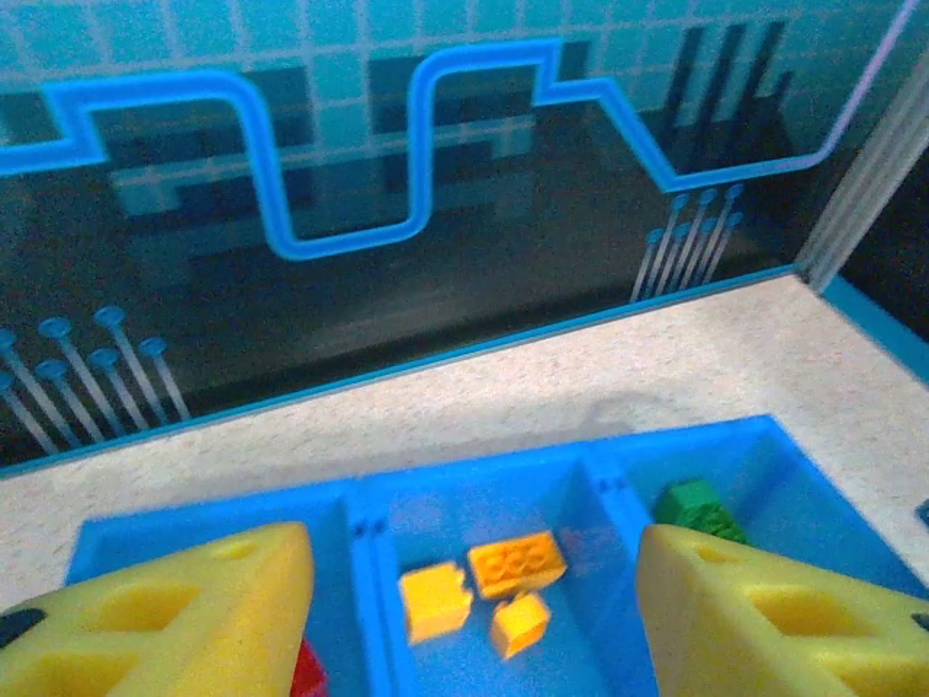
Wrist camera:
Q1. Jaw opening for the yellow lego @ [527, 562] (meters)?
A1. 0.036 meters

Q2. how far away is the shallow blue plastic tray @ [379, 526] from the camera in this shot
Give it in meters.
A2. 0.330 meters

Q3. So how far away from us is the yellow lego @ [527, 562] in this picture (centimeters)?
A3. 40.6 centimeters

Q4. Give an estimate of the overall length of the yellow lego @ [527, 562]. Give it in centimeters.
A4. 6.6 centimeters

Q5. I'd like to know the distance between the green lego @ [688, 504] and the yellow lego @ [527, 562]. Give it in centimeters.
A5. 12.4 centimeters

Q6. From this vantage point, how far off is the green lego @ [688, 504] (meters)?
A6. 0.407 meters

